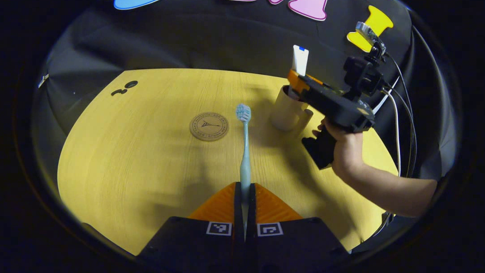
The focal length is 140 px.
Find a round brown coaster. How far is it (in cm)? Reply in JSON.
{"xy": [209, 126], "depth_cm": 31.0}
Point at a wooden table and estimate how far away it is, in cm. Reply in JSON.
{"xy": [139, 159], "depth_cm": 20.7}
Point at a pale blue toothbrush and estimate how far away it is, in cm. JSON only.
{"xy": [245, 146], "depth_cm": 15.6}
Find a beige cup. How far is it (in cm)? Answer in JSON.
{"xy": [284, 112], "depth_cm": 31.8}
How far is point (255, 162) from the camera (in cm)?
26.5
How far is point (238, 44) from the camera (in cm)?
42.8
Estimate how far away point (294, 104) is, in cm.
29.5
